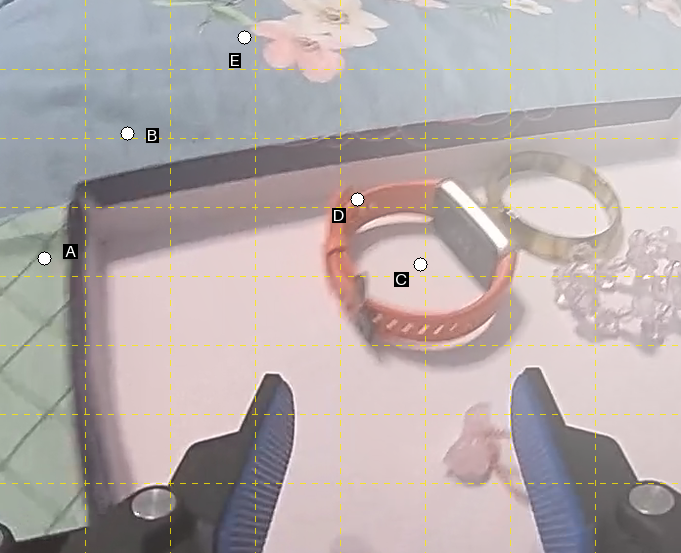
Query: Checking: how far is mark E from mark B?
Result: I'd say 4.8 in.
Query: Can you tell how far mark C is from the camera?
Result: I'd say 8.9 in.
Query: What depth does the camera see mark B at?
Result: That's 14.8 in.
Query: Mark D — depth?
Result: 8.7 in.
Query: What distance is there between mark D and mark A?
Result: About 4.9 in.
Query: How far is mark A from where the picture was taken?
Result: Roughly 8.6 in.
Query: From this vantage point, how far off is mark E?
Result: Close to 16.9 in.
